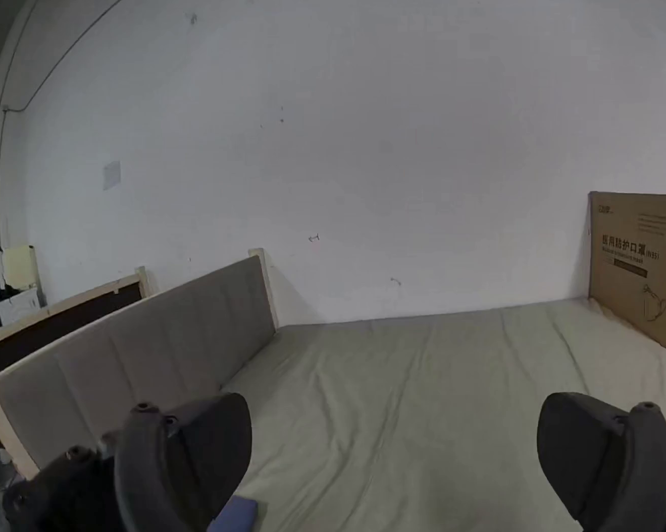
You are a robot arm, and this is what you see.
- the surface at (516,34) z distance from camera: 80 cm.
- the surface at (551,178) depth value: 91 cm.
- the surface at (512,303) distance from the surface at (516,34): 124 cm.
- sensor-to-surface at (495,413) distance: 52 cm.
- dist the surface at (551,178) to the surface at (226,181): 145 cm.
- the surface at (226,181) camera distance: 128 cm.
